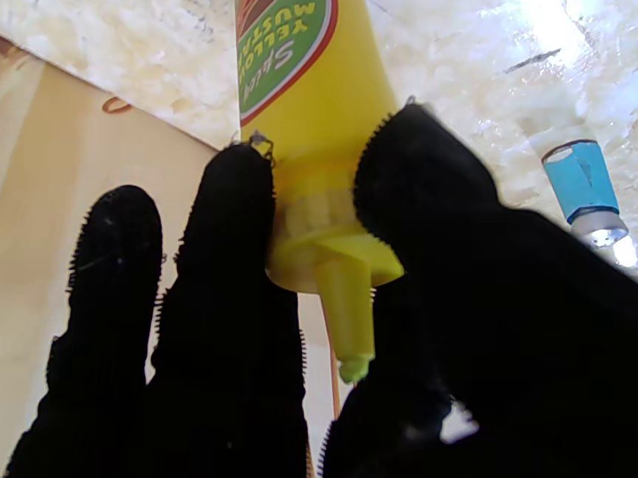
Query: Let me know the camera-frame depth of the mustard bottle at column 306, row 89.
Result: approximately 11.1 centimeters
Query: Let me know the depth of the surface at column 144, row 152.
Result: approximately 30.2 centimeters
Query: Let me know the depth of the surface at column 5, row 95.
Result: approximately 22.1 centimeters
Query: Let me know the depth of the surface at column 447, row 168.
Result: approximately 7.1 centimeters
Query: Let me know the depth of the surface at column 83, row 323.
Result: approximately 8.2 centimeters
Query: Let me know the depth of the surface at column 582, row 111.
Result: approximately 35.8 centimeters
